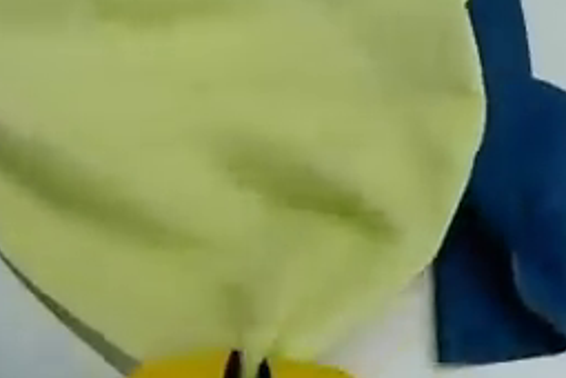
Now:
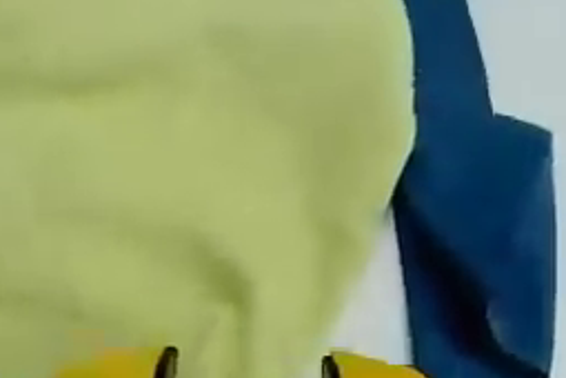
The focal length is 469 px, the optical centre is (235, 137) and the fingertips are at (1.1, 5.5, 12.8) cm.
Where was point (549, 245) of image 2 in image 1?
out of view
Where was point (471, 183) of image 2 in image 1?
[507, 140]
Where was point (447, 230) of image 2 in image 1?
[480, 184]
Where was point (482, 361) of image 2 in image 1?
[506, 322]
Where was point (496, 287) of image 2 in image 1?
[524, 246]
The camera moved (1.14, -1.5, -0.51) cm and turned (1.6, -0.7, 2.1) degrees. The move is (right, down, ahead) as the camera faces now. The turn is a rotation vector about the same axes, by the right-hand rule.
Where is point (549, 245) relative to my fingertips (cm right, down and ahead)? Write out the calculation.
Same point in image 1: out of view, so can't triangulate
Depth by eye ≈ 16.0 cm
Right of the camera ≈ 13.0 cm
Down from the camera ≈ 4.5 cm
From the fingertips = (right, down, depth) - fingertips = (13.0, 4.5, 16.0) - (1.1, 5.5, 12.8) = (11.9, -1.0, 3.2) cm
Between the fingers? no
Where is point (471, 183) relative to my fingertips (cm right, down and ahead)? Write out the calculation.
Same point in image 1: (507, 140)
Lens distortion: too large to triangulate
Depth by eye ≈ 18.0 cm
Right of the camera ≈ 10.0 cm
Down from the camera ≈ 1.9 cm
From the fingertips = (right, down, depth) - fingertips = (10.0, 1.9, 18.0) - (1.1, 5.5, 12.8) = (8.9, -3.6, 5.2) cm
Between the fingers? no
